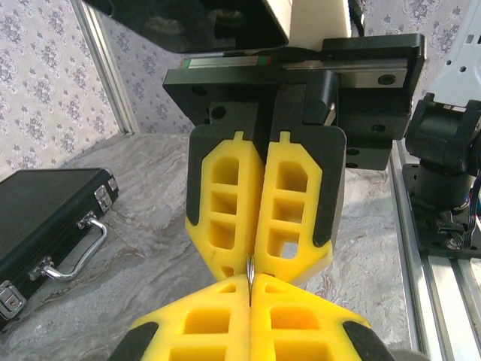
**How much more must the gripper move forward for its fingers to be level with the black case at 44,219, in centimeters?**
Something like 26.8 centimeters.

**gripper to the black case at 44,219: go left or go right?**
Hmm, left.

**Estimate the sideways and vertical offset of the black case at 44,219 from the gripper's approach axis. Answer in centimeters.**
Move 27.9 centimeters left and 14.9 centimeters down.

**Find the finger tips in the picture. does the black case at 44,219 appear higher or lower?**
In the picture, the black case at 44,219 appears higher than the finger tips.

